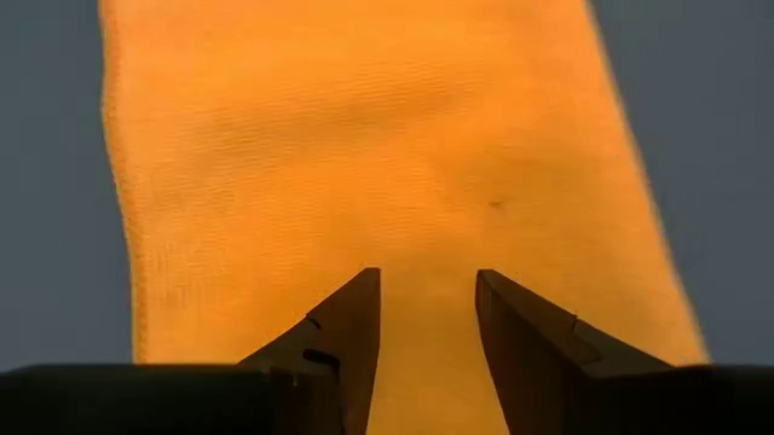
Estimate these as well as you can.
Which way in the onboard image, up or down, gets the tool pointing at the towel at (364, 158)? Format: JSON
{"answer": "up"}
So is the towel at (364, 158) left of the fingers, or right of them? Format: JSON
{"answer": "left"}
